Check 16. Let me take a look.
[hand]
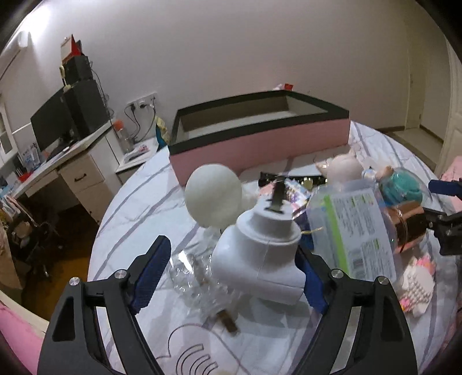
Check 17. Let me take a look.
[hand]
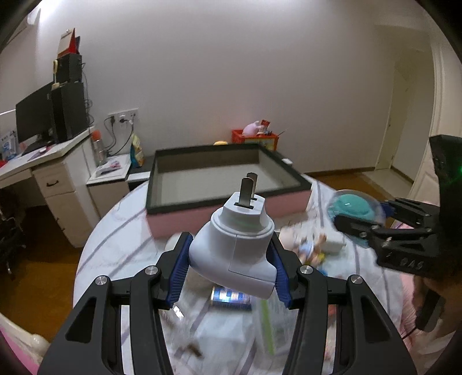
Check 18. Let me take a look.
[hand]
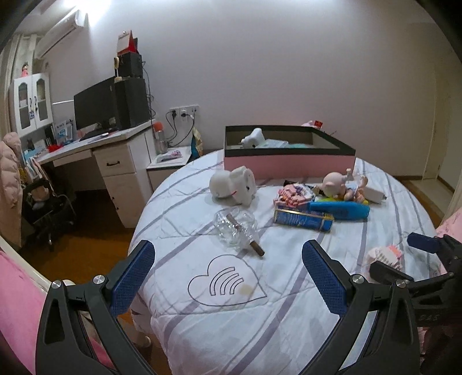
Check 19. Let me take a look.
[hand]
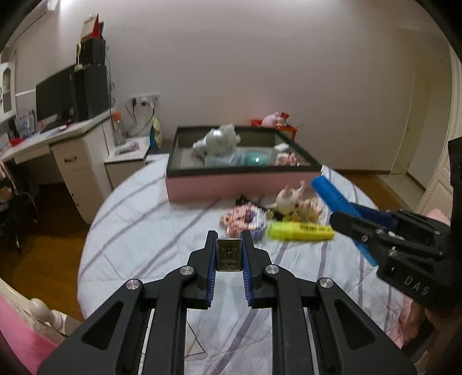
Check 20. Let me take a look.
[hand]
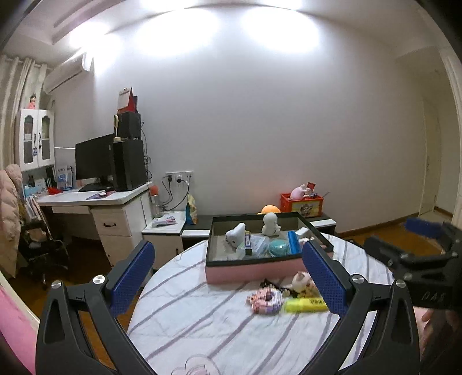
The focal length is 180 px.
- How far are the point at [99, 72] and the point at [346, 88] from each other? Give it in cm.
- roughly 258.9 cm
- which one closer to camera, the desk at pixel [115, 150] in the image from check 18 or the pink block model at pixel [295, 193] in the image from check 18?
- the pink block model
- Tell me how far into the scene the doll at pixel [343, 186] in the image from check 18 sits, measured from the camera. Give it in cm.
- roughly 22.6 cm
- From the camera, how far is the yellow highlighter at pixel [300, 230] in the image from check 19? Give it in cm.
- roughly 22.9 cm
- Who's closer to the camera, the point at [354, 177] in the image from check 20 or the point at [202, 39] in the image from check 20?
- the point at [202, 39] in the image from check 20
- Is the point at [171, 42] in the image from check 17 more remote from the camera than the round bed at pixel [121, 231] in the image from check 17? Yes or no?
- yes
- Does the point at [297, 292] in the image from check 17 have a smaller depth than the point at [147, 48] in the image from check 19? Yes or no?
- yes
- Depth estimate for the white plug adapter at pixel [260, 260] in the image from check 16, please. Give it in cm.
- roughly 7.7 cm
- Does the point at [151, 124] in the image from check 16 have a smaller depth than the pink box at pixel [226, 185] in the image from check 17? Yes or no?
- no
